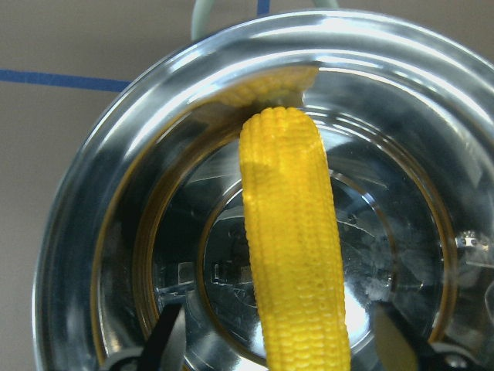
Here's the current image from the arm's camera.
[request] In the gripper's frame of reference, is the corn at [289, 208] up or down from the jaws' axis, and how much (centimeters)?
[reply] 4.4cm up
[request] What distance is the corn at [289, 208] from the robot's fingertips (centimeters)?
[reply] ~5.2cm
